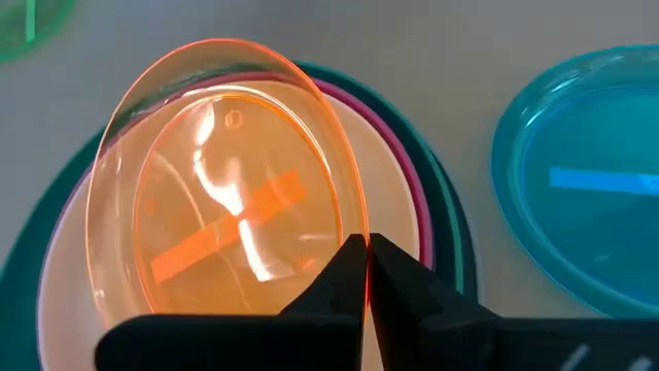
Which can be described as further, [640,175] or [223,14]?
[223,14]

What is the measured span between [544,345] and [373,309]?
0.199 ft

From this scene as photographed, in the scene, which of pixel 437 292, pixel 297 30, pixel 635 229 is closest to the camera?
pixel 437 292

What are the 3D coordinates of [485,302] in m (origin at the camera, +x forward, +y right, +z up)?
(0.164, 0.076, -0.056)

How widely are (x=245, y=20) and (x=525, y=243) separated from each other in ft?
0.928

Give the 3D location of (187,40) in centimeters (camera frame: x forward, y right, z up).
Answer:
(30.5, -13.3, 13.6)

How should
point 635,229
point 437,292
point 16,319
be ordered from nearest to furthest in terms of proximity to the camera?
1. point 437,292
2. point 635,229
3. point 16,319

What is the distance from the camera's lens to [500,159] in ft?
0.622

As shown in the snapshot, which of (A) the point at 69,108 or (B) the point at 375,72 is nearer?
(B) the point at 375,72

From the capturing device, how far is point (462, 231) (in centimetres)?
18.0

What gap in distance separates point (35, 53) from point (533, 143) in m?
0.484

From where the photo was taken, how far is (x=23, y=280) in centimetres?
19.1

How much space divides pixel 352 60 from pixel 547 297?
0.638ft

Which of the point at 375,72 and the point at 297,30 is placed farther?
the point at 297,30

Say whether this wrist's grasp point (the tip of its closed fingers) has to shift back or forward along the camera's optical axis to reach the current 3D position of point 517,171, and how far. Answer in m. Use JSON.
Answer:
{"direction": "forward", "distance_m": 0.074}

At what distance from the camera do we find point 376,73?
0.783 ft

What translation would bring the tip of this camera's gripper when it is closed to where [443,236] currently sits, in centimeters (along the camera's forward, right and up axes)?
(3.6, 3.8, -0.2)

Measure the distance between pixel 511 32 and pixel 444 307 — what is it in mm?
233

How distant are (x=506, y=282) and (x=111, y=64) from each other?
375 millimetres

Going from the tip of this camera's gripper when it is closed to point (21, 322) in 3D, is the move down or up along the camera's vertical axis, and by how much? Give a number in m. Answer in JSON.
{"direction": "down", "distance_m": 0.055}

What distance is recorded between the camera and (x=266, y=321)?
0.114 ft

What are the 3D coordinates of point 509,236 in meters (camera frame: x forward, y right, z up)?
(0.174, 0.093, -0.025)

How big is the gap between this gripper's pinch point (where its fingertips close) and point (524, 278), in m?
0.104

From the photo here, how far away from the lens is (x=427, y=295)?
2.57 inches

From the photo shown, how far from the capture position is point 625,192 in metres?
0.168

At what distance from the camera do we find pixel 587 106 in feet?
0.626

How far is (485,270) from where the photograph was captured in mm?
170
